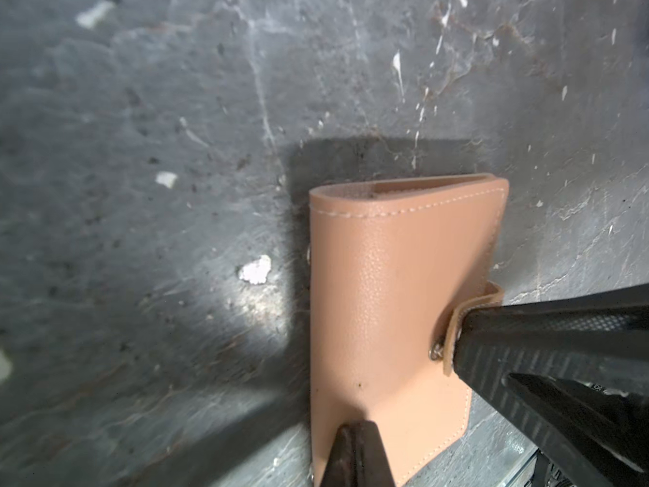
How far above or below the gripper's pointing line is the tan cover at (402, 236) in the wrist camera image? Measure in centimeters. Answer: 5.6 centimetres up
The tan cover at (402, 236): still ahead of the fingertips after they advance 3 centimetres in the direction they face? (yes/no) Answer: No
does the tool need to go right to center on the tan cover at (402, 236)
(yes/no) Answer: Yes
